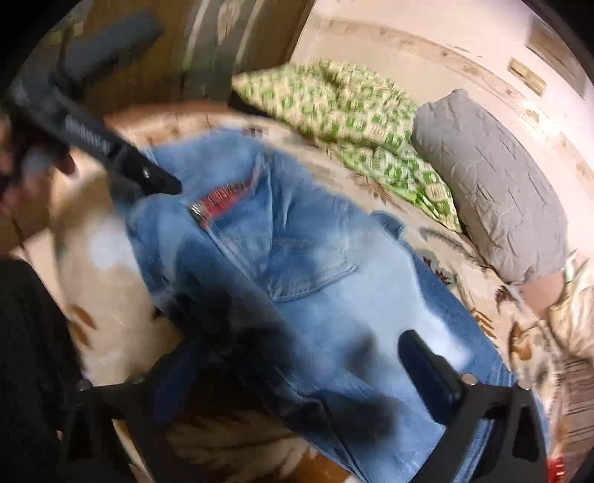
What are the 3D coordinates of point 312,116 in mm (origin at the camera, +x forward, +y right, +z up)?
(446, 27, 332)

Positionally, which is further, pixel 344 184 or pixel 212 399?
pixel 344 184

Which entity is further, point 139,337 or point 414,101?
point 414,101

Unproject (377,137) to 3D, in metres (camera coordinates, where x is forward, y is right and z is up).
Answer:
(0.421, 0.165, 0.268)

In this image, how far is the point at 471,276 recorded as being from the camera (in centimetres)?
33.4

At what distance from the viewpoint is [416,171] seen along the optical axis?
0.462 m

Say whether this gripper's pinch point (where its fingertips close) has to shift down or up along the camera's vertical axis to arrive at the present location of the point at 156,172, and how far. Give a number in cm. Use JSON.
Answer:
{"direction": "up", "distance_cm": 9.3}

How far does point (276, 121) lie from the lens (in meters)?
0.485

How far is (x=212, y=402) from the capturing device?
0.106 meters

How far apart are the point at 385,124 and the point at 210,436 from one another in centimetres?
57.4

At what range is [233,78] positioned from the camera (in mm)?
451

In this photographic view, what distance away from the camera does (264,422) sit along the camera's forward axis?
4.21 inches

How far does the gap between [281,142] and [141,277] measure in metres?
0.373

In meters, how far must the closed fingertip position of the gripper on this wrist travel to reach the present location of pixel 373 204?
0.283

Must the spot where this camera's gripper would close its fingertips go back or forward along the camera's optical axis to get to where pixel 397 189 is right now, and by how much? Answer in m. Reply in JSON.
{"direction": "forward", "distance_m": 0.317}

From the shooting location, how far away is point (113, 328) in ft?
0.352

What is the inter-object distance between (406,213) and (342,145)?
212 millimetres

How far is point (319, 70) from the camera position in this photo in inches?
20.28

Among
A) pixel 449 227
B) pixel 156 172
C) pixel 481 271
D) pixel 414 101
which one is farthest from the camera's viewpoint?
pixel 414 101

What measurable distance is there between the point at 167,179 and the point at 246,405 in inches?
5.91

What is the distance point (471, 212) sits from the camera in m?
0.404

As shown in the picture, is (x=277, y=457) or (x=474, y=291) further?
(x=474, y=291)

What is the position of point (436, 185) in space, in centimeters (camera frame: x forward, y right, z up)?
(44.3, 31.5, 17.7)

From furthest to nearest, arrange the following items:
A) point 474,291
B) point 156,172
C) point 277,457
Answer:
1. point 474,291
2. point 156,172
3. point 277,457

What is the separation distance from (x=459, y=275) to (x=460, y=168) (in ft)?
0.890

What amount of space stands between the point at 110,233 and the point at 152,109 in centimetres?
42.2

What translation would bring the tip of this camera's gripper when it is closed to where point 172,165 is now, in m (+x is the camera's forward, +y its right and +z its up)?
(0.027, -0.108, 0.116)
